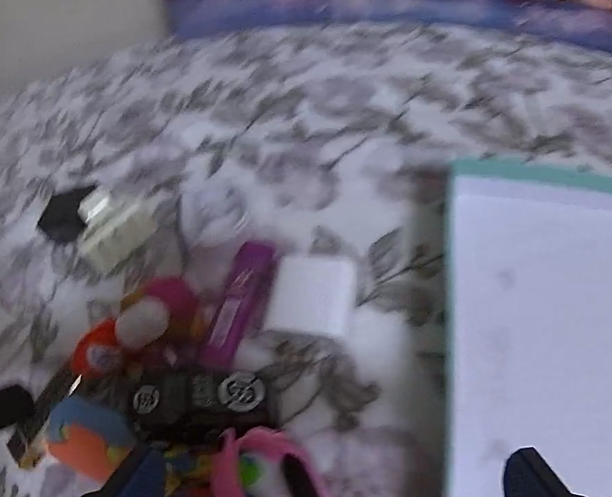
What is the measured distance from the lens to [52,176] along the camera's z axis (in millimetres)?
366

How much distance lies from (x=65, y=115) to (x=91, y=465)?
1.416ft

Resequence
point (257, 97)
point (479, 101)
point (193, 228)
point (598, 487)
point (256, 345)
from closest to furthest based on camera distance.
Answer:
point (598, 487) < point (256, 345) < point (193, 228) < point (479, 101) < point (257, 97)

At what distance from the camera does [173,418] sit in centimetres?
16.2

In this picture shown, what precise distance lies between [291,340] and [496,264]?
0.401 feet

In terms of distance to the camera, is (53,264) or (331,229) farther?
(53,264)

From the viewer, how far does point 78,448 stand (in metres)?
0.175

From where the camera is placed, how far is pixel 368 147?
28.8 cm

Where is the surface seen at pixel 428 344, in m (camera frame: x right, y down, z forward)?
(0.062, 0.047, 0.202)

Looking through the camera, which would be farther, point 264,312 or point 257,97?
point 257,97

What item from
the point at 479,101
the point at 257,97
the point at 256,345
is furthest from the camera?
the point at 257,97

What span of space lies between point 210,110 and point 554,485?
0.369m

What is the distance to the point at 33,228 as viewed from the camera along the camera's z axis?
1.059 ft

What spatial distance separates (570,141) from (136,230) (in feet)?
1.068

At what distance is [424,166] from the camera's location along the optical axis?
0.896 feet

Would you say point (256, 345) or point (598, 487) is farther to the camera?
point (256, 345)

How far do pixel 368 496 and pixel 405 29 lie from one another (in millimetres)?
436

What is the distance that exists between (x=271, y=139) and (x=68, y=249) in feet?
0.589

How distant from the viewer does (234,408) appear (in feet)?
0.549

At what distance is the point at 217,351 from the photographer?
210mm

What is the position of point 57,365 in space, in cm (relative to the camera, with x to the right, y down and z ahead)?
(-16.5, 6.9, 23.4)

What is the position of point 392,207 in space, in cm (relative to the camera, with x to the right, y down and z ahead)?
(5.4, -2.6, 25.9)

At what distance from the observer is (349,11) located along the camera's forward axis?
0.424m
